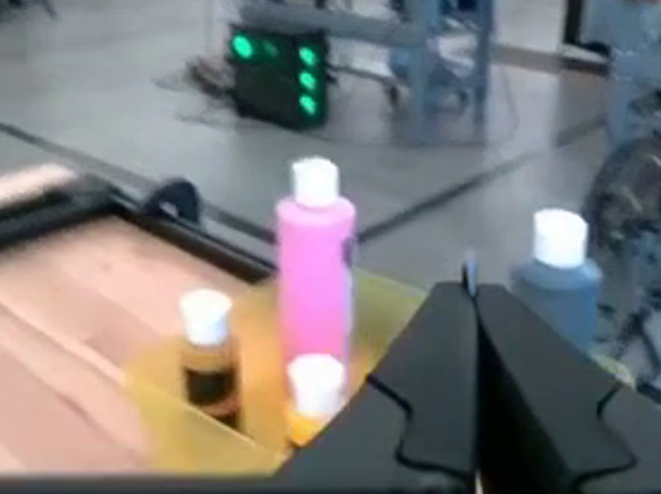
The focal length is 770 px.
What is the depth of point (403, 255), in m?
2.649
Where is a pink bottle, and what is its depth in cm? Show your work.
Location: (315, 214)
Edges: (279, 261), (350, 261)
Size in pixels = 350 − 279 = 71 px
Actual size ≈ 4.6 cm
Depth = focal length × actual size ÷ size in pixels = 770 × 4.6 ÷ 71 = 49.9 cm
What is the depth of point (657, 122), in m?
3.477
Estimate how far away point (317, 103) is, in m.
3.899
